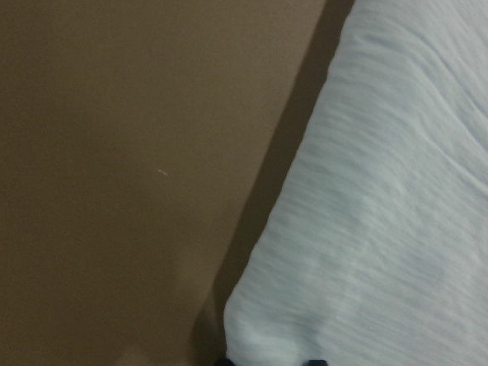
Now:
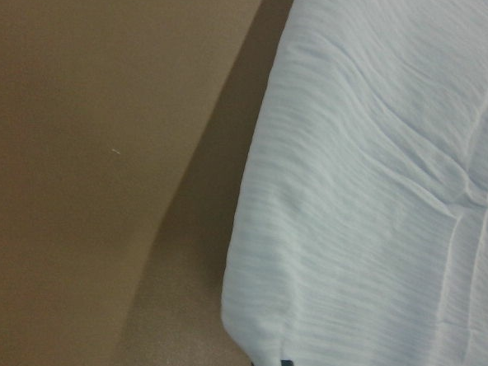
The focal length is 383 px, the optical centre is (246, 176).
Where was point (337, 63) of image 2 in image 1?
[417, 55]
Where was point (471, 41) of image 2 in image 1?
out of view
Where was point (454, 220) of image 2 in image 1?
out of view
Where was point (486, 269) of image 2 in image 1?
out of view
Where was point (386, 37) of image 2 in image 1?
[472, 24]
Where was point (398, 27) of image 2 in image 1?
[486, 12]
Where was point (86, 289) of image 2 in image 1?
[125, 326]
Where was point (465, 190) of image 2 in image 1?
out of view
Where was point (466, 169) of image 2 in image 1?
out of view
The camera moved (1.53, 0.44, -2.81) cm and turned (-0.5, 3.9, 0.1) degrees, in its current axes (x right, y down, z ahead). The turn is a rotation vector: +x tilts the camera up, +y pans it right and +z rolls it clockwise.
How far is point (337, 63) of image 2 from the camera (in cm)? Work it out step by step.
In image 1: (417, 55)
Lens distortion: small
Corrected for the turn = (417, 55) rotated by (0.5, -3.9, -0.1) degrees = (387, 54)
Parallax in x = 387 - 337 = 50 px
Pixels from centre = 387 - 246 = 141 px
Depth = (focal length × move right - pixels from centre × move ahead) / parallax = (383 × 1.53 - 141 × (-2.81)) / 50 = (585.99 - (-396.21)) / 50 = 982.2 / 50 = 19.6 cm
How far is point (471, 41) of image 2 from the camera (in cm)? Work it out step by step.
In image 1: out of view, so can't triangulate
Depth ≈ 23.0 cm
